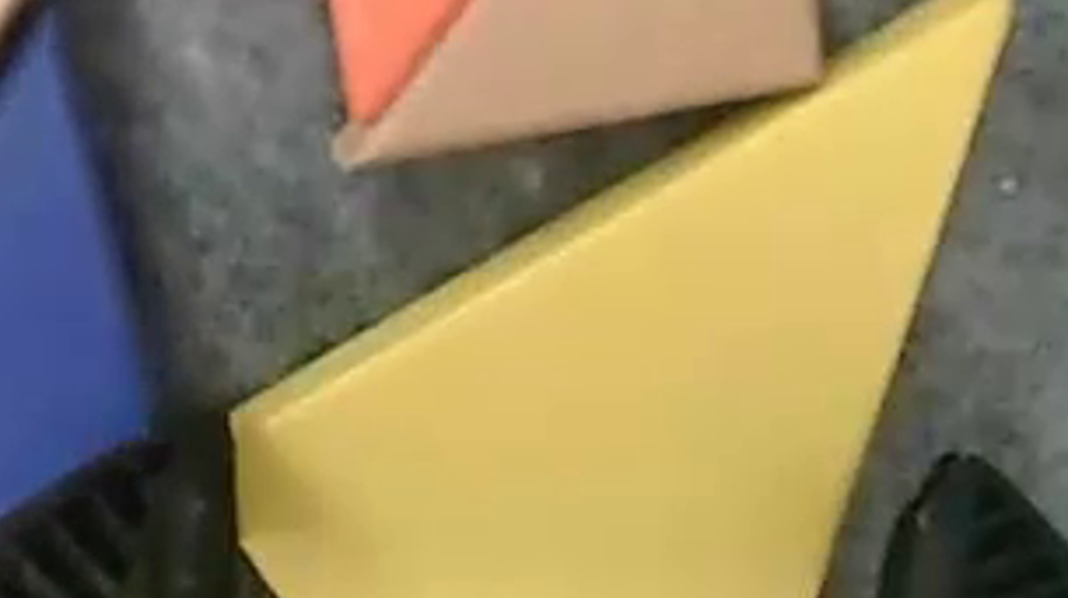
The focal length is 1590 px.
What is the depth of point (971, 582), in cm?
10.5
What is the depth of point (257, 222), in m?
0.123
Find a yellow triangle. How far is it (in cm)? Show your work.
Position in the image: (544, 512)
Edges: (322, 357), (834, 528)
Span in the image = sqrt((834 - 322)^2 + (528 - 357)^2) = 540 px
Physical span ≈ 4.1 cm
Depth = focal length * physical span / span in the image = 1590 * 4.1 / 540 = 12.1 cm
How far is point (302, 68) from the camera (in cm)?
11.9
